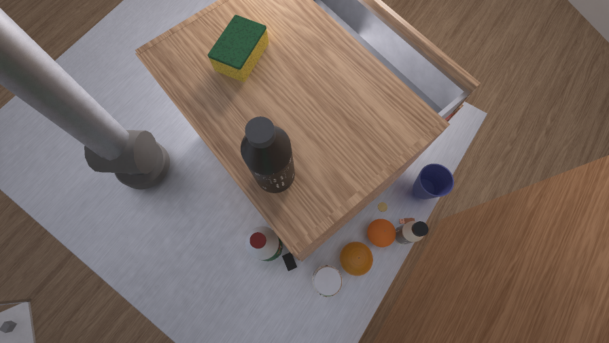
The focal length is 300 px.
the sponge near (239, 47) range from camera - 46.3 centimeters
the bottle near (264, 243) → point (393, 184) length - 39.3 centimeters
the bottle near (264, 243) depth estimate - 55.8 centimeters
point (393, 184) camera distance - 77.5 centimeters
